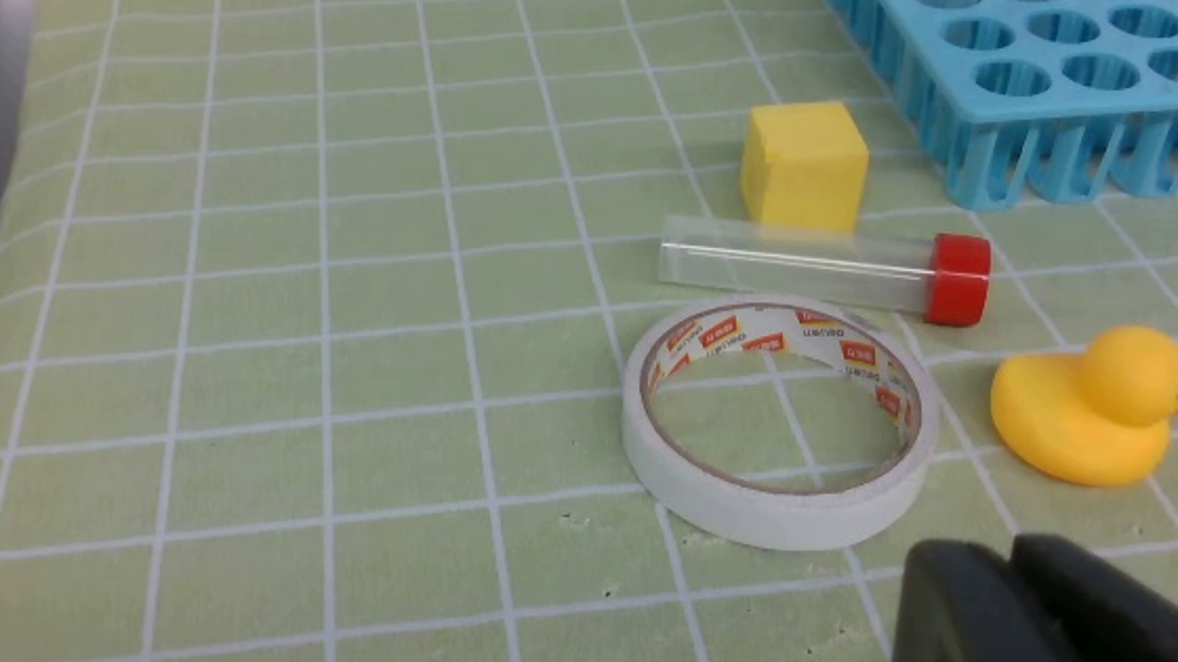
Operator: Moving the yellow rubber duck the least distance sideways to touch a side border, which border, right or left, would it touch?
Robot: Right
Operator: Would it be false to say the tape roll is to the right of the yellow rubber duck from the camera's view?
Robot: Yes
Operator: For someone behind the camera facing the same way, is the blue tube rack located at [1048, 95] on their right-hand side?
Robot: Yes
